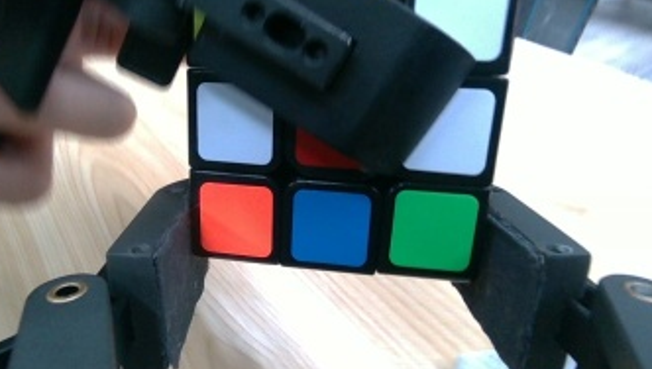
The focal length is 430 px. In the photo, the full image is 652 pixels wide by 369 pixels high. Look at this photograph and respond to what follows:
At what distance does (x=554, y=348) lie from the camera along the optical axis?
76mm

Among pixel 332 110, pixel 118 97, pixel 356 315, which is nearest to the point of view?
pixel 332 110

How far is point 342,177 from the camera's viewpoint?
3.11 inches

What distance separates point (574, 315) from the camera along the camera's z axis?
0.072 m

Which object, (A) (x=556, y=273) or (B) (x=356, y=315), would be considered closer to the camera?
(A) (x=556, y=273)

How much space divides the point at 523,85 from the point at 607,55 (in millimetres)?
2418

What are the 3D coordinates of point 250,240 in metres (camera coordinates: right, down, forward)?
(-0.015, 0.011, 0.083)

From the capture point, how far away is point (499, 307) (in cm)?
8.2

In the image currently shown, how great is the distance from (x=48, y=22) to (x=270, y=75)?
4.2 cm

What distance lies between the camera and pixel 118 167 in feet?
0.844

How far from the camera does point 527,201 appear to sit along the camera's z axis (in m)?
0.271

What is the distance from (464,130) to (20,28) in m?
0.082

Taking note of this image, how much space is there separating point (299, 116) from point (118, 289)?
0.040 meters

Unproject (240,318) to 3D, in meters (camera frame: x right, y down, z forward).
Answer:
(-0.038, 0.059, 0.186)

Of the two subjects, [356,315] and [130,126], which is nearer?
[130,126]

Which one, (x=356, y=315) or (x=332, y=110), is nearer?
(x=332, y=110)

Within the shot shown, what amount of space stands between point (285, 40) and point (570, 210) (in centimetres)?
25.8

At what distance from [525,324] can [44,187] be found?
0.133 m

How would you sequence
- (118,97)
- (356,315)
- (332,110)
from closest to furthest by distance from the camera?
(332,110) → (118,97) → (356,315)

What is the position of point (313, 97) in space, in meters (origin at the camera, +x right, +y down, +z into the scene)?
(-0.002, -0.013, 0.066)

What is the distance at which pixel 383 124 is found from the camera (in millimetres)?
66

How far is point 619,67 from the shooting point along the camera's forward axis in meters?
2.243

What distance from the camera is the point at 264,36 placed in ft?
0.197
